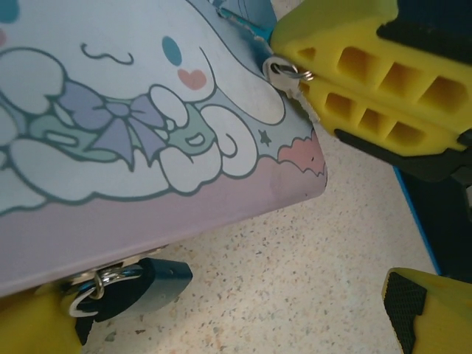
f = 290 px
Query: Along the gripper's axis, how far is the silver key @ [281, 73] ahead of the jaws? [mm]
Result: Estimated 33 mm.
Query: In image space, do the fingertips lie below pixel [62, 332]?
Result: No.
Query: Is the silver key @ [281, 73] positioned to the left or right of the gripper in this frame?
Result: Should be right.
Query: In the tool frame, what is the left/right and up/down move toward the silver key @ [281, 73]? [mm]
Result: You'd move 13 mm to the right and 60 mm up.
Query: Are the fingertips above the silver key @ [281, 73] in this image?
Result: No.
